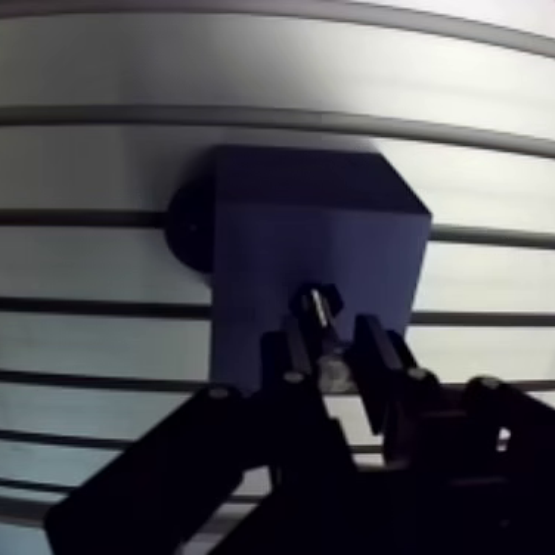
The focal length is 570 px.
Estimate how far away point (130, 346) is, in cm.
29.7
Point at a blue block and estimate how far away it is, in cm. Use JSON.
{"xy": [309, 236], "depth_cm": 18.8}
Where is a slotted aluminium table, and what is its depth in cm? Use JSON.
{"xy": [21, 164], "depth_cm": 24.6}
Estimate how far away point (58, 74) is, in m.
0.225
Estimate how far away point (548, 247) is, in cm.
27.1
